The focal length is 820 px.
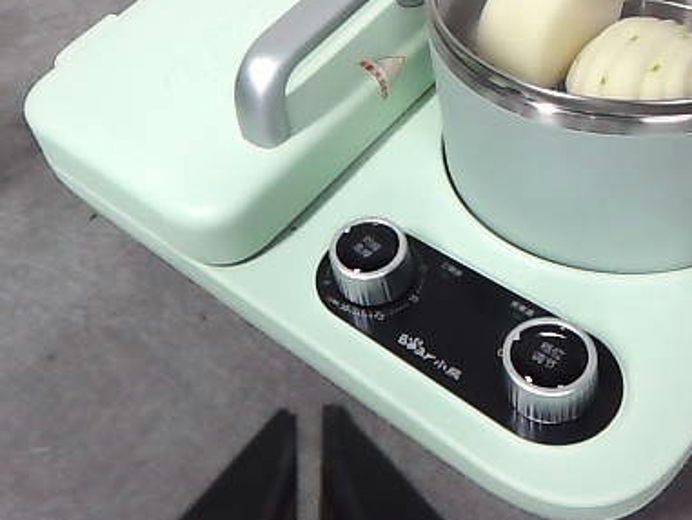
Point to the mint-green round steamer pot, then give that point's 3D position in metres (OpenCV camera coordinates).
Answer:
[600, 188], at (0.089, -0.025, 0.293)

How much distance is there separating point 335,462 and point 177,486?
11.31 inches

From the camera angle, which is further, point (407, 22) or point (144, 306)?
point (144, 306)

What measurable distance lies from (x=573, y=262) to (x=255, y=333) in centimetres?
16.1

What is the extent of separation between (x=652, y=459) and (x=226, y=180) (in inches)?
7.81

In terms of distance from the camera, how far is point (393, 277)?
330 millimetres

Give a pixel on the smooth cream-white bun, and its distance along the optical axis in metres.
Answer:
(543, 10), 0.328 metres

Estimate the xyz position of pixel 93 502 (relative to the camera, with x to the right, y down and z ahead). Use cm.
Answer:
(-11.5, 11.1, 37.2)

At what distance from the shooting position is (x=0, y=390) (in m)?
0.418

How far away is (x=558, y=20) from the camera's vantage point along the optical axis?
1.075 ft

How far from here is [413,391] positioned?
318 millimetres

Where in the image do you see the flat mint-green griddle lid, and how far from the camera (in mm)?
(184, 115), 382 mm

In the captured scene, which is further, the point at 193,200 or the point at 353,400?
the point at 353,400

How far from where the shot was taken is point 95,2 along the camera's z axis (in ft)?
2.018

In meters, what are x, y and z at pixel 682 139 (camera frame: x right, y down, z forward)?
(0.107, -0.039, 0.268)

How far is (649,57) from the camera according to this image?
12.05 inches

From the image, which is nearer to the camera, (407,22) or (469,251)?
(469,251)

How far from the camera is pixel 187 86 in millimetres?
394

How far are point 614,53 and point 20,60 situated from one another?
0.441 meters

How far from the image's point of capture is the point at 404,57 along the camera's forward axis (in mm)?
388
